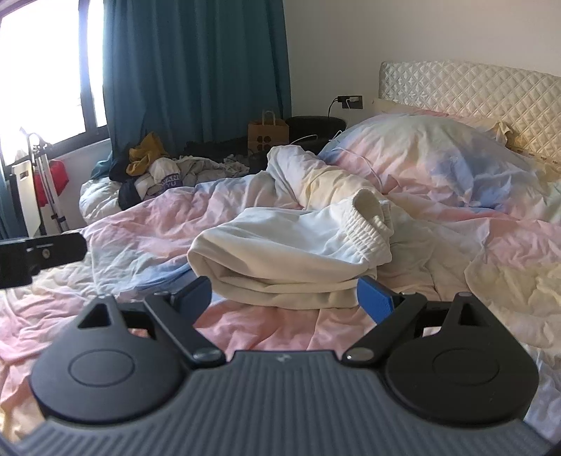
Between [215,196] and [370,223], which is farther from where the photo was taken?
[215,196]

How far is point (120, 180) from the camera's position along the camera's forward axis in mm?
1210

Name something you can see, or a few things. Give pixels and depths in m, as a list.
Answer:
- paper bag (268, 135): 1.712 m
- duvet (491, 246): 0.387 m
- pillow (438, 158): 0.565 m

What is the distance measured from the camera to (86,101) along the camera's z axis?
1.317 meters

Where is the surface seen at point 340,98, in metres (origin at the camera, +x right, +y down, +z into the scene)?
(0.351, -0.759, 1.507)

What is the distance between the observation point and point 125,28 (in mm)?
1109

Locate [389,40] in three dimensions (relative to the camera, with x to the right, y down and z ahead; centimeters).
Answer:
(56.4, -95.3, 108.1)

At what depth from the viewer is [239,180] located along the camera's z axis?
0.797m

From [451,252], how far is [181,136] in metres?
1.727

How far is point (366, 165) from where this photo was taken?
0.724 metres

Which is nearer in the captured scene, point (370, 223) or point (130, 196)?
point (370, 223)

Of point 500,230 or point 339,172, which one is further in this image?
point 339,172

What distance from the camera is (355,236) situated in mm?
361

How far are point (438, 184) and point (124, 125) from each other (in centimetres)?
165.2

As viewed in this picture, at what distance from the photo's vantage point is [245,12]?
1533 millimetres

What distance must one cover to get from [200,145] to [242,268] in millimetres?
1391

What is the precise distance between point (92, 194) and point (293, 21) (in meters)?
1.889

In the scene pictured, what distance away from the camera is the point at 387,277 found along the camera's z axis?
0.377m
